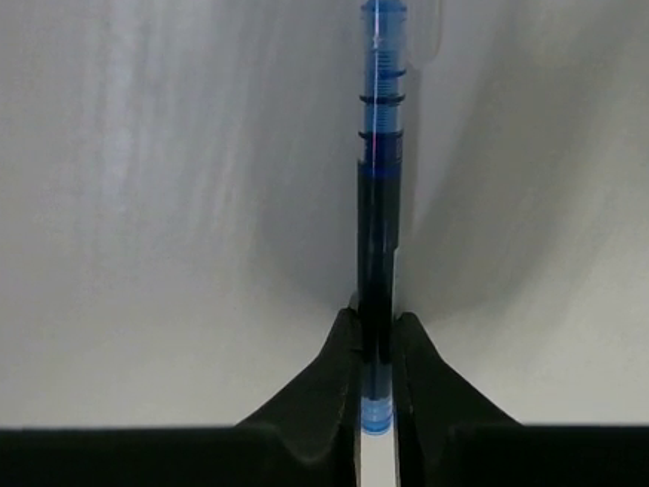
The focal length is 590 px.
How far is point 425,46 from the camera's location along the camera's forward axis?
116mm

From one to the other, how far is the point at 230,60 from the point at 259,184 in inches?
1.11

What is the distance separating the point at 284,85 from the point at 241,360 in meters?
0.077

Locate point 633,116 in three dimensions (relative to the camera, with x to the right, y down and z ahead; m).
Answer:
(0.065, -0.027, 0.117)

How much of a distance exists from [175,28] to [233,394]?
0.098 metres

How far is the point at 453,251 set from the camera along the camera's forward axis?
0.138 m

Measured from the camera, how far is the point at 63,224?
0.148m

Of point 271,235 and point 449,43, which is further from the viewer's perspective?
point 271,235

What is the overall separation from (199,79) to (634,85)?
3.58 inches

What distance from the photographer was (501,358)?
152mm

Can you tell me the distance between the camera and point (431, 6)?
0.112m

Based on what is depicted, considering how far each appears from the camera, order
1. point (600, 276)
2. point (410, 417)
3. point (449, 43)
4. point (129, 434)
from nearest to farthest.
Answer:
point (129, 434) < point (410, 417) < point (449, 43) < point (600, 276)

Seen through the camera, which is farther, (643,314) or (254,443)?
(643,314)

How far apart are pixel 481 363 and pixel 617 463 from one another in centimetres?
12.6

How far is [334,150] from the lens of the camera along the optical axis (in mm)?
129

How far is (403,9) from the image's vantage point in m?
0.112

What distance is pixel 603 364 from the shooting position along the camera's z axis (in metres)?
0.149

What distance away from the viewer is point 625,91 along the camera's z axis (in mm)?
115

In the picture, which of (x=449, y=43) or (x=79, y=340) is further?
(x=79, y=340)

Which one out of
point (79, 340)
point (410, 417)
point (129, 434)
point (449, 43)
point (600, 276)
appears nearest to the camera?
point (129, 434)

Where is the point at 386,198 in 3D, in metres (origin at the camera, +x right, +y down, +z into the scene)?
(0.014, -0.010, 0.126)

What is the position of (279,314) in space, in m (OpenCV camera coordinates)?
(-0.011, 0.018, 0.153)

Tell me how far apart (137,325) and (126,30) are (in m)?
0.076
